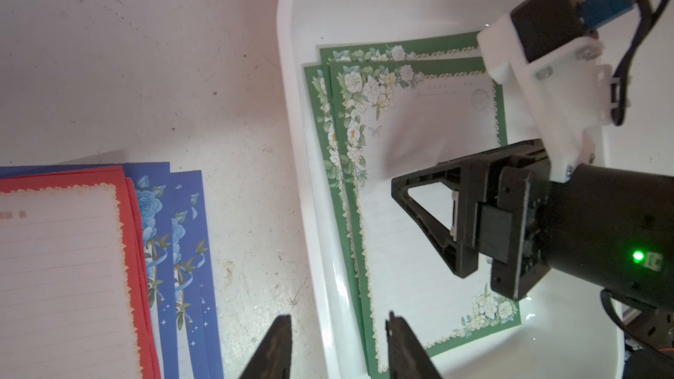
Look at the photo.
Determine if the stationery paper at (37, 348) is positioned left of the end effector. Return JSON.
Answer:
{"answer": true}
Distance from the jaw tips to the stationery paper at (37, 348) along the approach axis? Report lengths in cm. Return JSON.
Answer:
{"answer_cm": 5.3}
